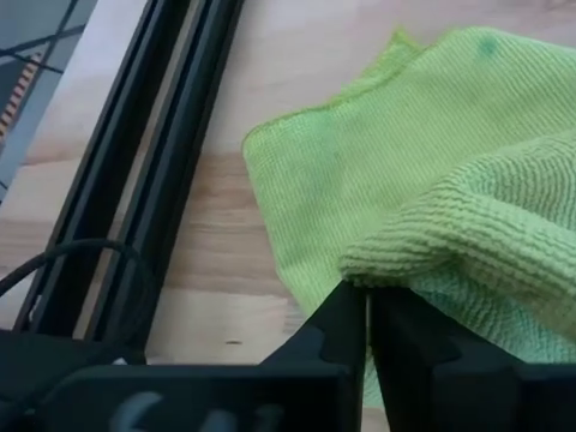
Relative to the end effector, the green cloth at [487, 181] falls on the right.
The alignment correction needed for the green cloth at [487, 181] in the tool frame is 0.034 m right and 0.029 m up.
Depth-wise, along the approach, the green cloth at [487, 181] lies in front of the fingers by 0.008 m.
